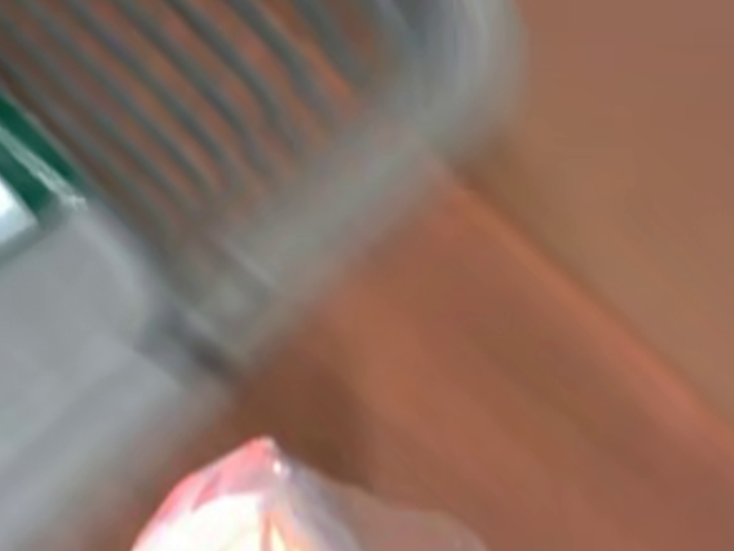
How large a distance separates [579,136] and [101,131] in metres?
0.31

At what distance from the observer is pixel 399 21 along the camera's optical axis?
280mm

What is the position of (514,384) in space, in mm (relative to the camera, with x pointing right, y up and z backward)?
(100, -75, -565)

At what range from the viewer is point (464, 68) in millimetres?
239

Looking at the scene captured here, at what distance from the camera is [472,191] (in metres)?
0.62

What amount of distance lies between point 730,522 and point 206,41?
499 millimetres

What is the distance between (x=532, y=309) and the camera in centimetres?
60.2

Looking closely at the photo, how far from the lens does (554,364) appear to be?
58.9 centimetres

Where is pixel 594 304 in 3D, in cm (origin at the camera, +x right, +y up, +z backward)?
(17.0, -2.3, -63.1)

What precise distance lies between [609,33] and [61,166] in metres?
0.32

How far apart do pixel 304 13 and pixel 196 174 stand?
114 millimetres

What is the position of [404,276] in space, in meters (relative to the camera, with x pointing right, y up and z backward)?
(0.024, -0.001, -0.562)

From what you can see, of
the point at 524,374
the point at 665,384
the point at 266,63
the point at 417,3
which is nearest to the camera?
the point at 417,3

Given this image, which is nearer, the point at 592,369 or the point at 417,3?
the point at 417,3

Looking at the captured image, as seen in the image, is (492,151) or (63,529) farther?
(492,151)

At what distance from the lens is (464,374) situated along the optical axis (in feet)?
1.80

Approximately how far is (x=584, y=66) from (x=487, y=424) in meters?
0.23

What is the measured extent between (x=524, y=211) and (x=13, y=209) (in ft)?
1.18

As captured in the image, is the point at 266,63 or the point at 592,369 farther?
the point at 592,369

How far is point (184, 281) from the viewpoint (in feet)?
1.44

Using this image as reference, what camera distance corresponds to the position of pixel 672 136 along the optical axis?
20.31 inches

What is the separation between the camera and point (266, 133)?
352mm

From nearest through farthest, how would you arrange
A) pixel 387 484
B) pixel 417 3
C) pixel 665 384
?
pixel 417 3 → pixel 387 484 → pixel 665 384
